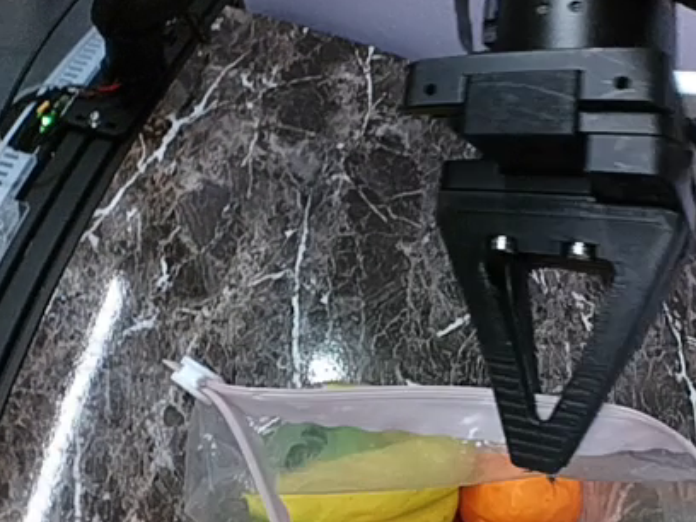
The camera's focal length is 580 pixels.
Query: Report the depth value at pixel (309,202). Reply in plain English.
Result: Maybe 54.1 centimeters.
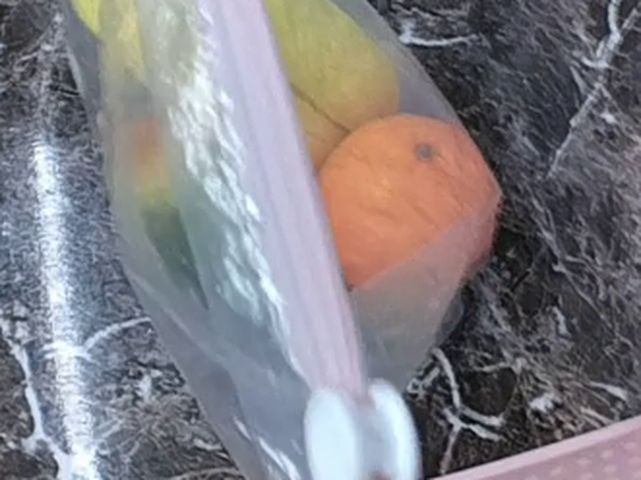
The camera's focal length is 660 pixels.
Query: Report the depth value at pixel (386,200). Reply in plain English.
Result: Maybe 23.8 centimeters.
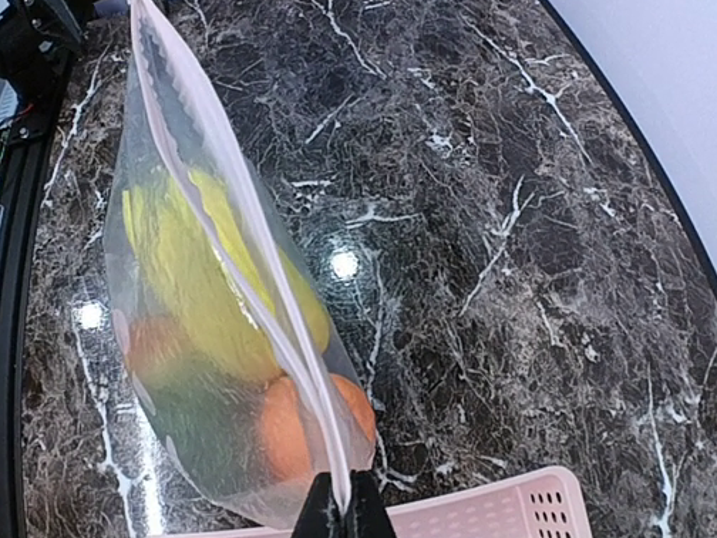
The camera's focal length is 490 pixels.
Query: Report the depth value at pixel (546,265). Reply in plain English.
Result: Maybe 43.6 centimeters.
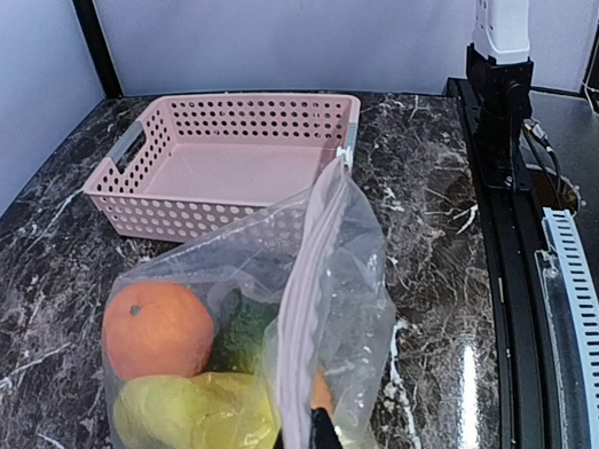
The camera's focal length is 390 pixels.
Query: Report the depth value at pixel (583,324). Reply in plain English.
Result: Maybe 31.4 centimeters.
